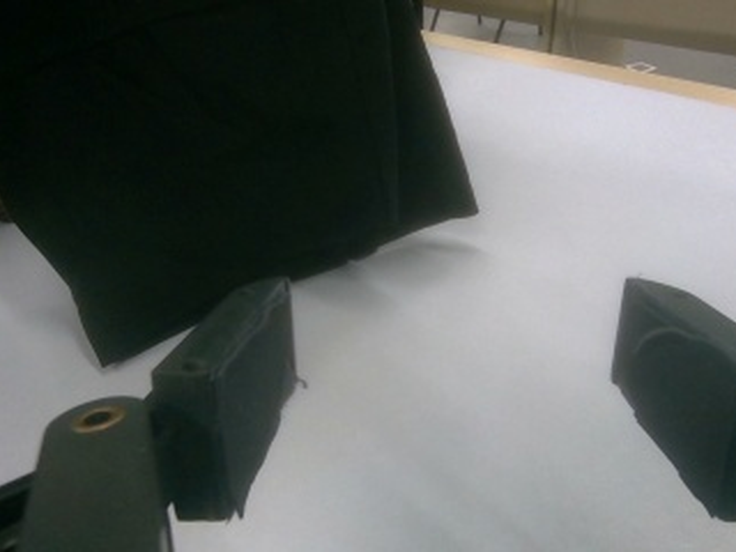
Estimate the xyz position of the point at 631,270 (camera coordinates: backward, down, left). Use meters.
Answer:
(-0.236, -0.003, -0.130)

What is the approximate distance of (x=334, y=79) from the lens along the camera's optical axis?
22.7 cm

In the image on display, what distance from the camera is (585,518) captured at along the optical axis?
15.4 centimetres

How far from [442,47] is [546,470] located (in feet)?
1.765

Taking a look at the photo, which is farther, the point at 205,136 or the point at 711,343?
the point at 205,136

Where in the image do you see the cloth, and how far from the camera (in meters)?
[201, 150], 0.241 meters

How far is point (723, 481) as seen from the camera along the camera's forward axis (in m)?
0.063

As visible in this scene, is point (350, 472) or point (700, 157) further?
point (700, 157)

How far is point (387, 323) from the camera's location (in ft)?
0.803

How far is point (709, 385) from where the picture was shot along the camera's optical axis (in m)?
0.065

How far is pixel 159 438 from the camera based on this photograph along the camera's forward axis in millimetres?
76

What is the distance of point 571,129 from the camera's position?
0.363m

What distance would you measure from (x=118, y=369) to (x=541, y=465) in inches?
8.04

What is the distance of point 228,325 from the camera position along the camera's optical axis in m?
0.089

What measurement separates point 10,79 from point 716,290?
12.57 inches

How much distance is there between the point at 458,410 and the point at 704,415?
136 millimetres

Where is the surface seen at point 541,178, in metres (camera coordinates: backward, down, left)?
(-0.319, -0.064, -0.114)

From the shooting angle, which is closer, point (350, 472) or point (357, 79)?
point (350, 472)
